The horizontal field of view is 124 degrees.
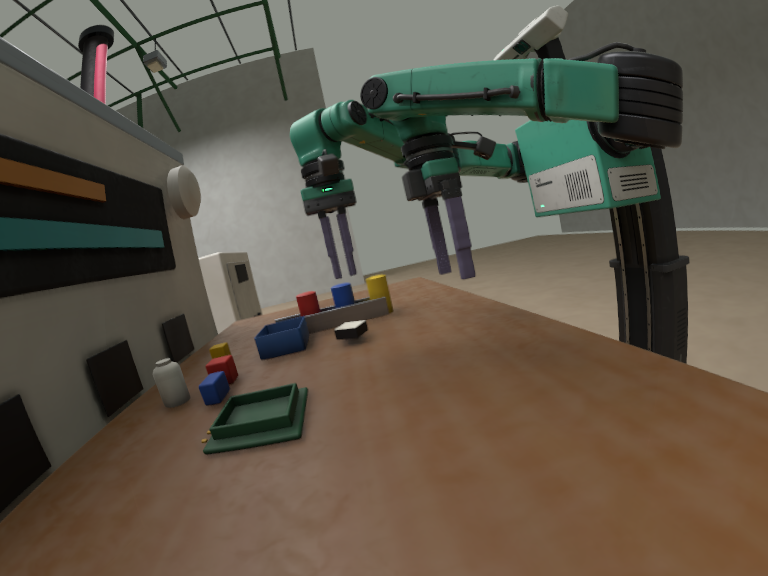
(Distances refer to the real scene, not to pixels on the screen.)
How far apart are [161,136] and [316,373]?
10734 mm

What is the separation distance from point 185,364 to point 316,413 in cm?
56.8

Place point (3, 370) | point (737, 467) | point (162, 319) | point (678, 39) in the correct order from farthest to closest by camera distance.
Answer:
point (678, 39)
point (162, 319)
point (3, 370)
point (737, 467)

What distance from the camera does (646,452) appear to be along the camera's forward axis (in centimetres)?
19.1

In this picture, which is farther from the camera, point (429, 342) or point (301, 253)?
point (301, 253)

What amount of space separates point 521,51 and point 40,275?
99.5 centimetres

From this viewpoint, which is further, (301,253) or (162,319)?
(301,253)

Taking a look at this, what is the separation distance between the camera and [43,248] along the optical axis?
40.7cm

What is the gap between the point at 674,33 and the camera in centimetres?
453.4

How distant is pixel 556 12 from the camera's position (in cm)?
46.5

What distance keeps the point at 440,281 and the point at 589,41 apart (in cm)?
833.2

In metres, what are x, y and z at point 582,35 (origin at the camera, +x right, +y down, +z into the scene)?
(5.729, -7.287, 7.322)

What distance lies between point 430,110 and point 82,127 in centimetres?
79.3

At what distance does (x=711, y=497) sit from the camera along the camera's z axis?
123 millimetres

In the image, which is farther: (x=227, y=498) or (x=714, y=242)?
(x=714, y=242)

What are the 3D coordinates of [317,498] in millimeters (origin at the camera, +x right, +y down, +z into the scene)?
(-53, 167, 246)

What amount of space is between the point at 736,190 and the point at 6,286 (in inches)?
362.33

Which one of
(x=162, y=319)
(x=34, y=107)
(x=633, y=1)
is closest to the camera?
(x=34, y=107)

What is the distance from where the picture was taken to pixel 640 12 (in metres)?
5.096

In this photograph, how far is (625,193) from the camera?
1.645 feet

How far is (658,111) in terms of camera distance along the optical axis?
0.700 feet

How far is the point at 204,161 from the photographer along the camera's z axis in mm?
8404

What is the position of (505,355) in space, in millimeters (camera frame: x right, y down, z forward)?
(163, 90, 452)
